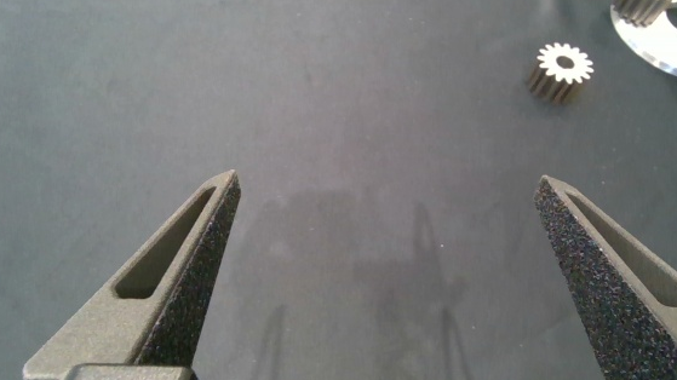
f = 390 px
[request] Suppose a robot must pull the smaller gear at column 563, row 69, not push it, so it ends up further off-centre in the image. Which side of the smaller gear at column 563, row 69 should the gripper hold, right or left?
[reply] right
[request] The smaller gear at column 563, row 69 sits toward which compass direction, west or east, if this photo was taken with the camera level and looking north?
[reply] east
